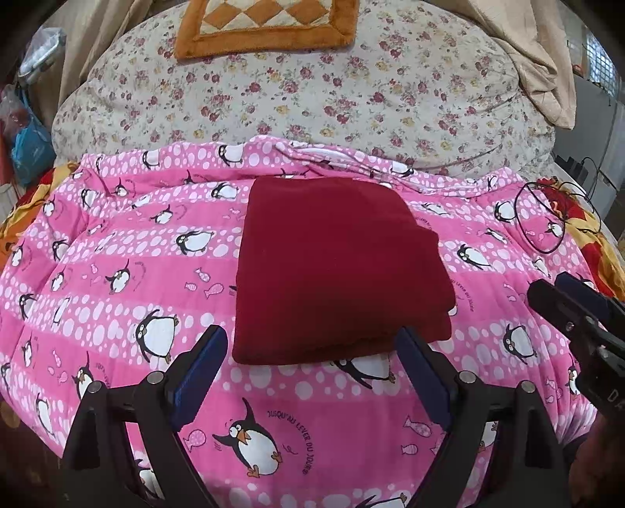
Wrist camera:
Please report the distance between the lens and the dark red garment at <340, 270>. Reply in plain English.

Somewhere near 0.18 m.

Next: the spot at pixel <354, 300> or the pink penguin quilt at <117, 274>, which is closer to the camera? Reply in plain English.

That would be the spot at pixel <354, 300>.

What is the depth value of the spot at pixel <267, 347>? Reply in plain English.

It's about 0.16 m away.

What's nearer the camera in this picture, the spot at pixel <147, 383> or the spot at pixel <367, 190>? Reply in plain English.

I'd say the spot at pixel <147, 383>.

